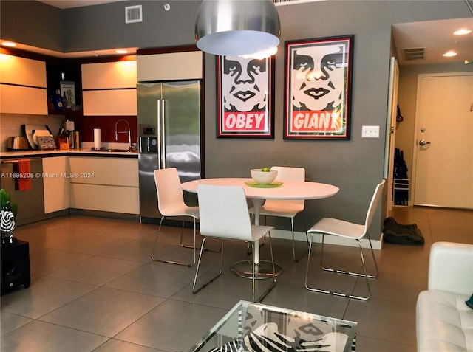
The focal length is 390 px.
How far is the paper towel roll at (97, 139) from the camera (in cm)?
566.4
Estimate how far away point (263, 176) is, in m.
3.150
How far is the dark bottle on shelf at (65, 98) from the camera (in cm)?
575.0
